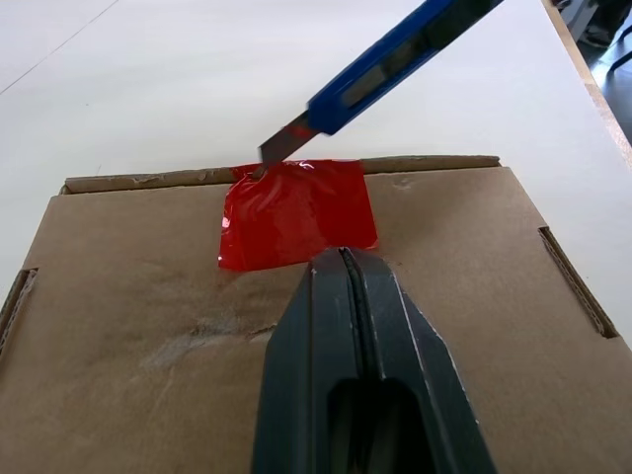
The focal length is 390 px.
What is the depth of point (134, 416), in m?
0.08
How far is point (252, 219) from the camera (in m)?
0.11
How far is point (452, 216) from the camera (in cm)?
12.0
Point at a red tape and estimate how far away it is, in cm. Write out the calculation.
Pixel: (297, 211)
Edge pixels: (222, 221), (370, 205)
Size in the image = √((370 − 222)² + (221 − 205)²) = 149 px
Real size ≈ 4.3 cm
Distance = focal length × real size ÷ size in the image = 390 × 4.3 ÷ 149 = 11.3 cm
